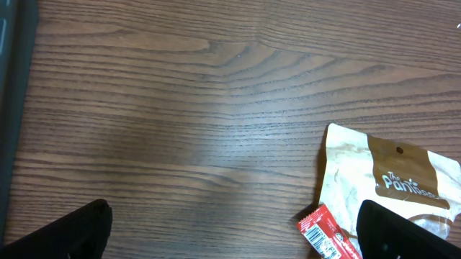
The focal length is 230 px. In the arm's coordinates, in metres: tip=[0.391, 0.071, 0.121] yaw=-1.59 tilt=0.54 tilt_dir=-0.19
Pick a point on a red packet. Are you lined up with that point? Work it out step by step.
Red packet: pixel (319, 227)
Where the gripper would land: (216, 176)
Gap right in the picture ≈ 0.095 m
Gap up in the picture ≈ -0.045 m
Picture right, in the arm's axes = (cos(yaw), sin(yaw)) = (cos(-1.59), sin(-1.59)) = (-0.019, -1.000)
Picture up, in the arm's axes = (-sin(yaw), cos(yaw)) = (1.000, -0.019)
Move = gap right × picture right + gap up × picture up = 0.095 × (-0.019, -1.000) + (-0.045) × (1.000, -0.019) = (-0.047, -0.094) m
Target = tip + move = (0.391, 0.071) + (-0.047, -0.094) = (0.344, -0.023) m
Distance to move = √((-0.047)² + (-0.094)²) = 0.105 m
Lined up (within 0.02 m)? 0.105 ≥ 0.02, so no
